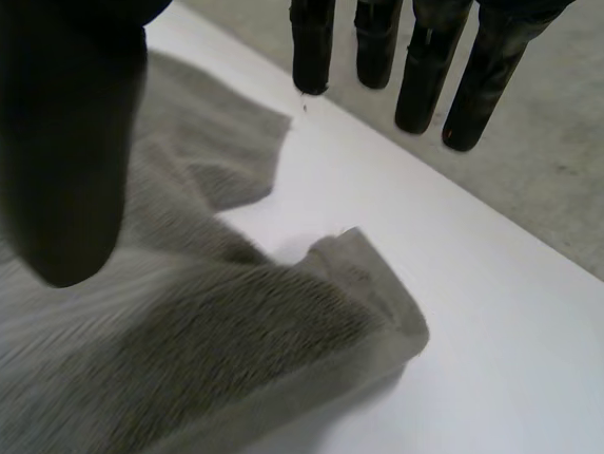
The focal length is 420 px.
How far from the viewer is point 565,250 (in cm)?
65.7

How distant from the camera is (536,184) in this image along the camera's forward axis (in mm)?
648

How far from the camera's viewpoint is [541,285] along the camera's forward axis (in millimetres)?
508

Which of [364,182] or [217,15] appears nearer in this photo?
[364,182]

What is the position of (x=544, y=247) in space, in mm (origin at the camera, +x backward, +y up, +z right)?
(-628, -31, 366)

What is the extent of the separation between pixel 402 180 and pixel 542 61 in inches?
10.18

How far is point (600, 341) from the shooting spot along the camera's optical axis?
0.46 m

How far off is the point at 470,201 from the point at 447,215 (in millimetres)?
94

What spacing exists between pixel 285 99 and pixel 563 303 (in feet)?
1.61

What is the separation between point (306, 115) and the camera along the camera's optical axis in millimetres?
665

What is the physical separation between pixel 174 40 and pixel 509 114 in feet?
1.80

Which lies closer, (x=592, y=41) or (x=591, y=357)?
(x=591, y=357)

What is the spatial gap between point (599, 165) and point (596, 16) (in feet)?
0.66

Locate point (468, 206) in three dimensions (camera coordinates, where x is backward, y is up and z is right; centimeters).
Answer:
(-64.5, 3.2, 25.8)

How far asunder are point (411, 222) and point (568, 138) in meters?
0.28

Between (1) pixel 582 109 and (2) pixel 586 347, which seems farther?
(1) pixel 582 109

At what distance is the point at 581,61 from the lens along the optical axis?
22.63 inches

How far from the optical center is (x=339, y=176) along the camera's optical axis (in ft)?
1.85

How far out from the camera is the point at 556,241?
66.0cm

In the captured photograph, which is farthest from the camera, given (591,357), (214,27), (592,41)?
(214,27)

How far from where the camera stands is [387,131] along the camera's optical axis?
729mm

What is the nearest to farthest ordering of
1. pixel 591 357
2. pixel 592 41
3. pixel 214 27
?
pixel 591 357, pixel 592 41, pixel 214 27

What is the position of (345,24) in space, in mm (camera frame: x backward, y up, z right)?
(-709, 346, 74)
